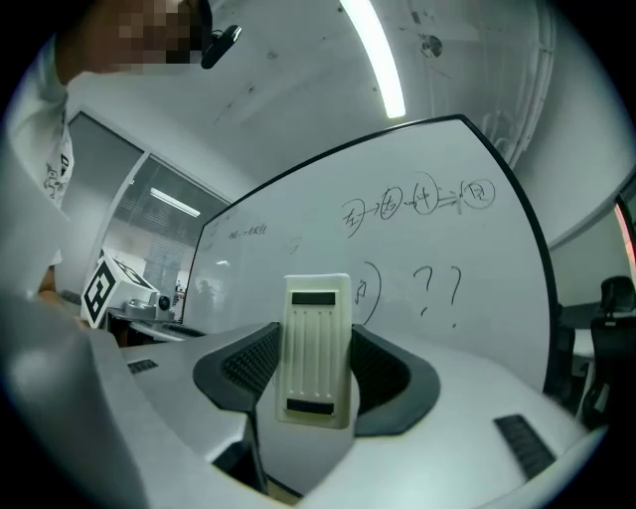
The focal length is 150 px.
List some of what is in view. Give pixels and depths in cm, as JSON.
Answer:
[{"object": "eraser", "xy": [318, 347], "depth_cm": 9.1}]

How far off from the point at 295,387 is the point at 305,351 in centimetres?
2.8

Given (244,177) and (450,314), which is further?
(244,177)

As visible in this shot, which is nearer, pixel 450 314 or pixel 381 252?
pixel 450 314

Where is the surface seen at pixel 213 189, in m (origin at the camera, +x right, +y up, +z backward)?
(-1.184, 0.720, -1.408)

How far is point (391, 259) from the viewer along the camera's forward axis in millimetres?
219

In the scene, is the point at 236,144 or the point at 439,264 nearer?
the point at 439,264

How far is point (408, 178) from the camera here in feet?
0.782

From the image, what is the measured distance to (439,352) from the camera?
0.477 feet

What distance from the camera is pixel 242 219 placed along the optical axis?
49.7cm

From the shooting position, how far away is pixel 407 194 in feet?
0.762

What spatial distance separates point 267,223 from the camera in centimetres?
40.7

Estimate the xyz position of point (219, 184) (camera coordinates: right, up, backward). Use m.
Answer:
(-1.162, 0.807, -1.476)

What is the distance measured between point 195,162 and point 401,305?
81.51 inches

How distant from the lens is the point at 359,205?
27.6 centimetres

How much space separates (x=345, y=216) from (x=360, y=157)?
162 mm

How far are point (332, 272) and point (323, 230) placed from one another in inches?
3.59

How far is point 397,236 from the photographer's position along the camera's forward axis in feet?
0.737
